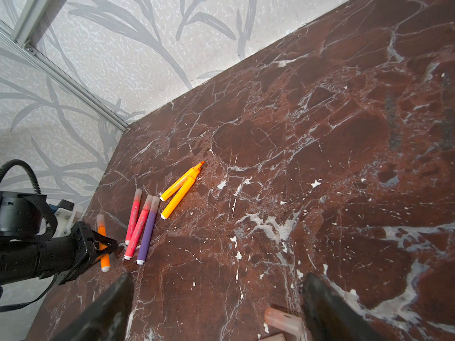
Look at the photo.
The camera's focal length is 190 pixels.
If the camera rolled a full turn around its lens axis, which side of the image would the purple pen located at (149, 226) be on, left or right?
Left.

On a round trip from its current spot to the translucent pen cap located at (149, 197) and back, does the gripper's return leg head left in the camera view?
No.

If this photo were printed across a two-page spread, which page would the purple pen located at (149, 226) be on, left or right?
Left.

